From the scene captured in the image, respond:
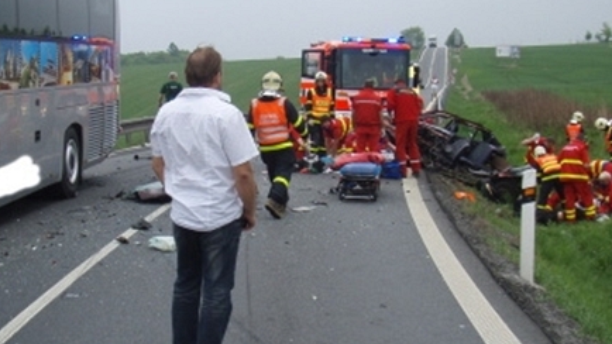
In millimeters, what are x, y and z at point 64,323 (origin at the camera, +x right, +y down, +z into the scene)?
(-1736, 1089, 7748)

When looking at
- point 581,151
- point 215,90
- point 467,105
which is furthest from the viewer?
point 467,105

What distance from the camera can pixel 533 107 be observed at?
118 feet

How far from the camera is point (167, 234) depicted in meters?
12.1

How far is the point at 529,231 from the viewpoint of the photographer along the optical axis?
9.72m

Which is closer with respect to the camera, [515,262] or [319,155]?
[515,262]

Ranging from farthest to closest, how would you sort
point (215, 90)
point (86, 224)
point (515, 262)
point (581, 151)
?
point (581, 151) → point (86, 224) → point (515, 262) → point (215, 90)

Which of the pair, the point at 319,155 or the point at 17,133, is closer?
the point at 17,133

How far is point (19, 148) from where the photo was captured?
13.4 m

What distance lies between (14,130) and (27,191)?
1101 mm

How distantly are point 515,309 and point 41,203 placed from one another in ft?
29.3

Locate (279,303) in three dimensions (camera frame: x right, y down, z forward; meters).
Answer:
(-0.21, 1.04, 8.61)

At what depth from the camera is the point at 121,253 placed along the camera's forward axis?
1088 centimetres

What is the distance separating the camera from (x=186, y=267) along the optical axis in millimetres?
6354

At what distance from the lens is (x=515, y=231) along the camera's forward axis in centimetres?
1485

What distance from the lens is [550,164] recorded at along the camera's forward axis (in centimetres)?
1688

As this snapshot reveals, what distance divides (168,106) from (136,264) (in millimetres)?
4276

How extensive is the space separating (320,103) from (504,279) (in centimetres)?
1208

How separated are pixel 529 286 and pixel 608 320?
809mm

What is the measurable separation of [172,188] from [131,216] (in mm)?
7666

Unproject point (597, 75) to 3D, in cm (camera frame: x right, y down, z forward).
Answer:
(2133, -707, 8073)

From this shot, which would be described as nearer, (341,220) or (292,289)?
(292,289)

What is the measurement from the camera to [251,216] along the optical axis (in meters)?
6.27
